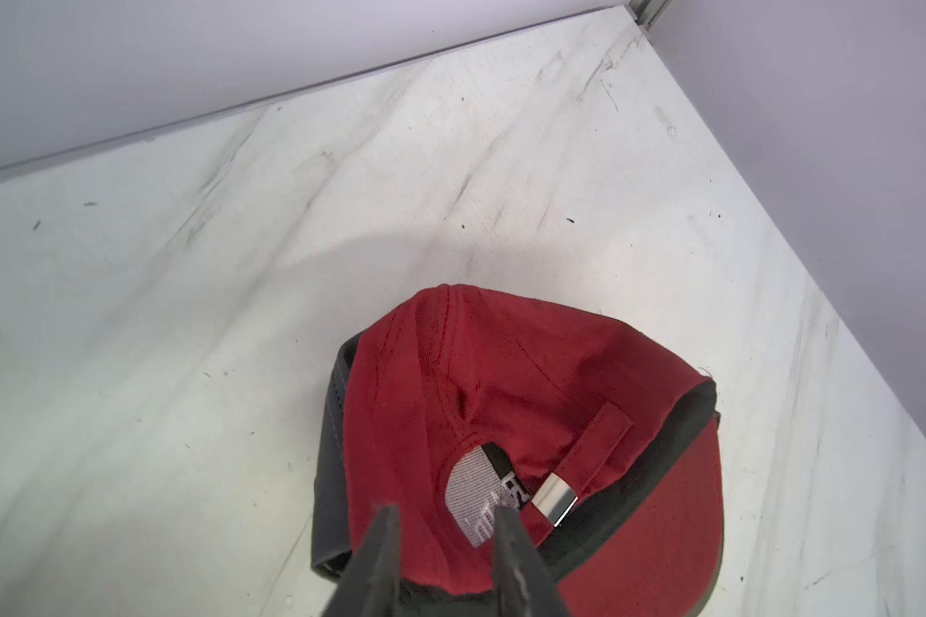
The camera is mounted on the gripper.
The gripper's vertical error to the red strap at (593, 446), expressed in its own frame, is 3 in down.
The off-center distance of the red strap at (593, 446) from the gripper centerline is 3 in to the right.
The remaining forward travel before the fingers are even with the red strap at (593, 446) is 4 in.
